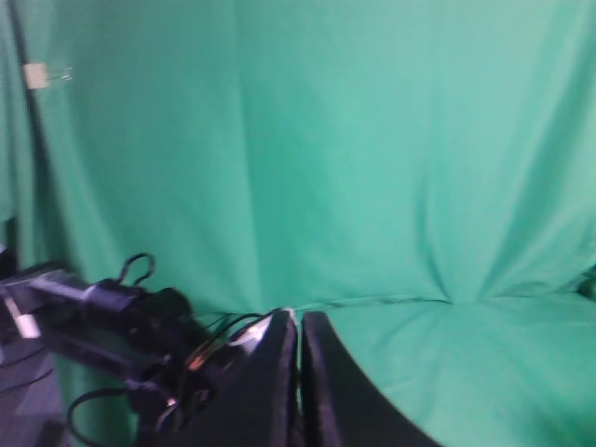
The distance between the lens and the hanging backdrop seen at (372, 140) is 30.8 inches.
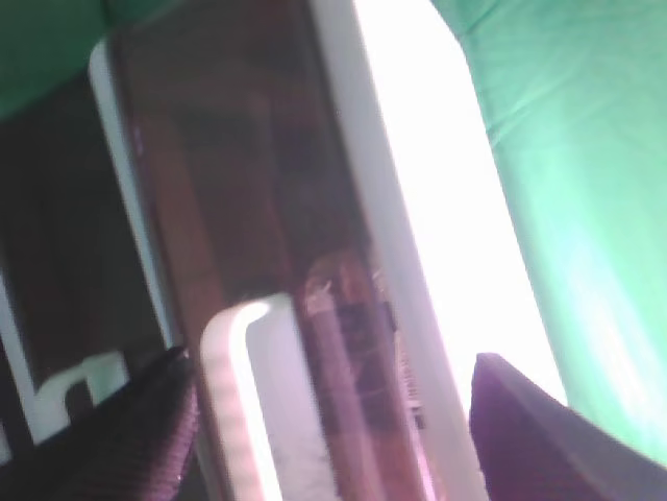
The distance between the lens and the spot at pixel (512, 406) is 3.8 inches.
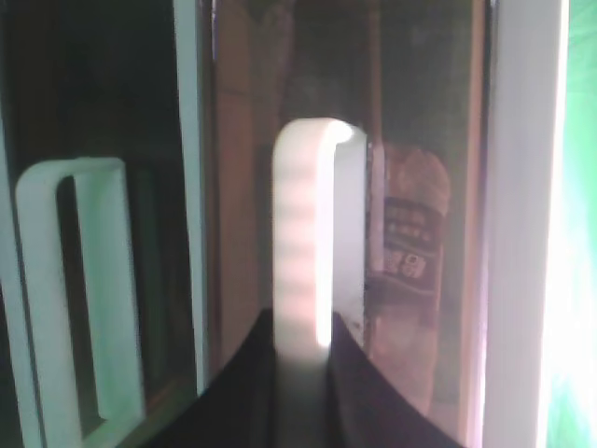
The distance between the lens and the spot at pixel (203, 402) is 3.0 inches.
